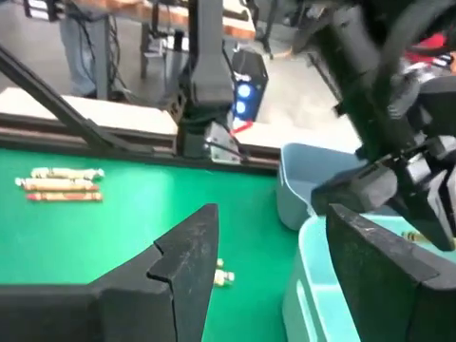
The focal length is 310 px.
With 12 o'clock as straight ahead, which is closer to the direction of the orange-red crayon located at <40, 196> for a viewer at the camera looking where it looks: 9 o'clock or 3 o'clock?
9 o'clock
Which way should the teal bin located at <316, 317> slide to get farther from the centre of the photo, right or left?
right
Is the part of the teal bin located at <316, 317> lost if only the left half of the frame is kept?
yes
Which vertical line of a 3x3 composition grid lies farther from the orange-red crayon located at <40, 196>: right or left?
right
